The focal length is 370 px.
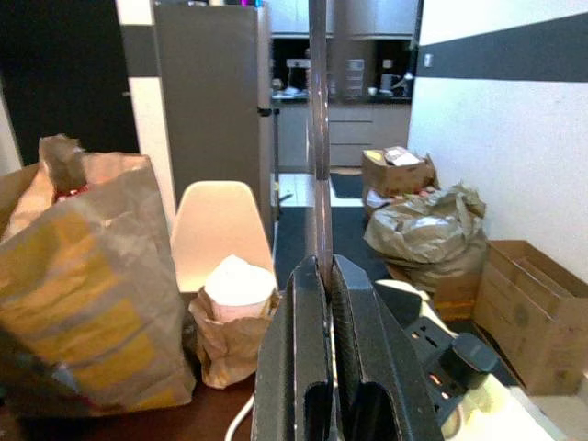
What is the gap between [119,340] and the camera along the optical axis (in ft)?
1.205

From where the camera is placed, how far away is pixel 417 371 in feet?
0.227

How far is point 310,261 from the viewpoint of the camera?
0.098m

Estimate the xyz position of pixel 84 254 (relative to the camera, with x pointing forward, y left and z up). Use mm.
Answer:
(338, 188, -33)

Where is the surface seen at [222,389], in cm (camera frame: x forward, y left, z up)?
(47.6, 8.9, -21.9)

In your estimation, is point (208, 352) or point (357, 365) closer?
point (357, 365)

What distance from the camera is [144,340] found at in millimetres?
387

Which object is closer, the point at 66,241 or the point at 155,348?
the point at 66,241

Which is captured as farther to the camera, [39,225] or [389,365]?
[39,225]

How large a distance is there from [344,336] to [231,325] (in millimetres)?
387

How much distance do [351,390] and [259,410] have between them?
1.7 cm

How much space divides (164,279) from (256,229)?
2.425ft

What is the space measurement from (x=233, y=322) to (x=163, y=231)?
0.461 ft

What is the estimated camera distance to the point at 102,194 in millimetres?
368

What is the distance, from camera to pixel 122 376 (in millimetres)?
385

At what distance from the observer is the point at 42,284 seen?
0.311 meters

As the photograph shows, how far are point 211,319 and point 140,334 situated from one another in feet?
0.338

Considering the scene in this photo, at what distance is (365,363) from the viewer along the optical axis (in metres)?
0.068

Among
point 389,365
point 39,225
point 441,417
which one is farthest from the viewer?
point 441,417

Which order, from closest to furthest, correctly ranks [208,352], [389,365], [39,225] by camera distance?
1. [389,365]
2. [39,225]
3. [208,352]

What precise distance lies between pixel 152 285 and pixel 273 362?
363 mm

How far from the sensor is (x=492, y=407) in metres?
0.419

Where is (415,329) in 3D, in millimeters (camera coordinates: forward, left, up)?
(457, -152, -137)
